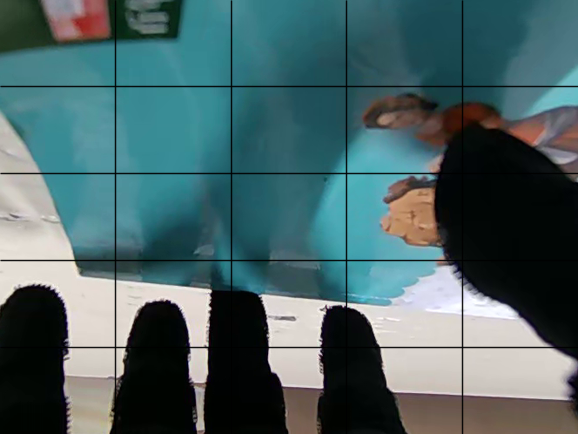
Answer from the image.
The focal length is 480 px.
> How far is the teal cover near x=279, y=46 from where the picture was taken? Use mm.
77 millimeters
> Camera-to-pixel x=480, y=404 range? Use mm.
566 millimeters
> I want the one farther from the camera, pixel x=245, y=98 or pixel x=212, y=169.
pixel x=212, y=169
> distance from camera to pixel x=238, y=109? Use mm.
92 millimeters
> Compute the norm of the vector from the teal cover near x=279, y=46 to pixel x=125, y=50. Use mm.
26 millimeters
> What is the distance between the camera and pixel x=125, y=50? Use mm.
78 millimeters
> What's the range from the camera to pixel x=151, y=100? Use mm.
90 millimeters
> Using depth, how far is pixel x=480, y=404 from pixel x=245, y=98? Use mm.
579 millimeters
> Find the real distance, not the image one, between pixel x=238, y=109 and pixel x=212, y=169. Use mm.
23 millimeters
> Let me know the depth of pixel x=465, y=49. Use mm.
77 millimeters
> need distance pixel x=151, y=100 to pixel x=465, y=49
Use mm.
57 millimeters
